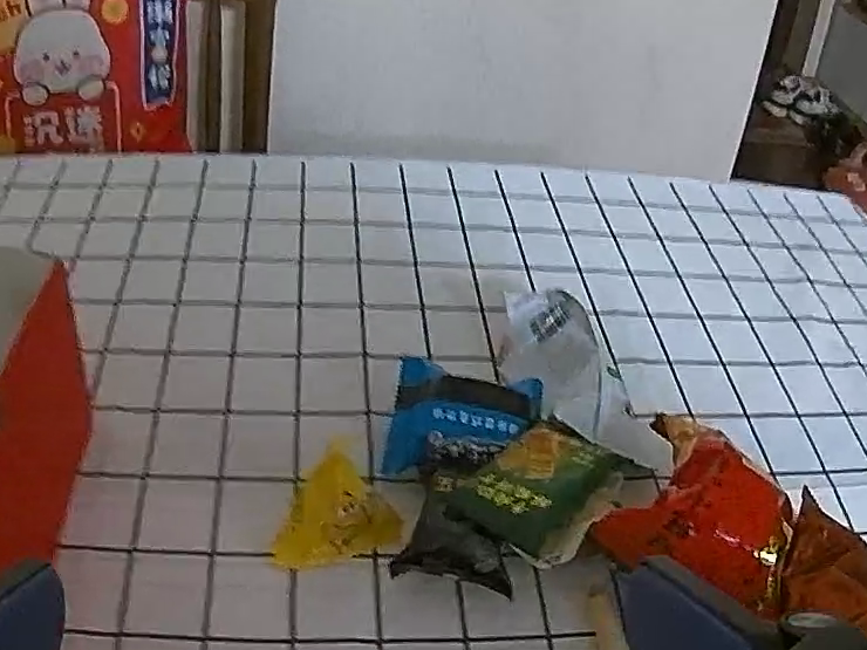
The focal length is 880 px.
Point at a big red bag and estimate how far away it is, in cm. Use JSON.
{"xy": [60, 54], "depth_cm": 102.4}
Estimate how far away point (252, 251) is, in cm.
57.5
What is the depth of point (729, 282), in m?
0.580
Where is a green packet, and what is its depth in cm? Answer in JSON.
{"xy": [547, 483], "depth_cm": 37.6}
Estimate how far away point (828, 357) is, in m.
0.525
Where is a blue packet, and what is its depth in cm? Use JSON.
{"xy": [450, 424], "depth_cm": 41.7}
